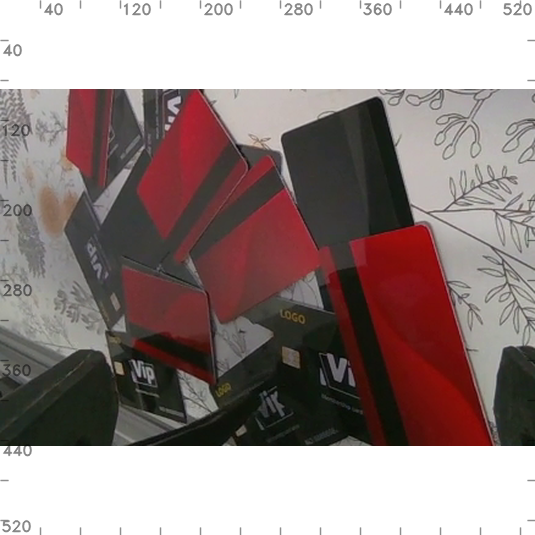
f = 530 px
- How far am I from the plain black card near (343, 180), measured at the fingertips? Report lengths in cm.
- 11.7 centimeters
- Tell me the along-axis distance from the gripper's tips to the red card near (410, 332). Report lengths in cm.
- 8.2 centimeters
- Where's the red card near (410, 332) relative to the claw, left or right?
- right
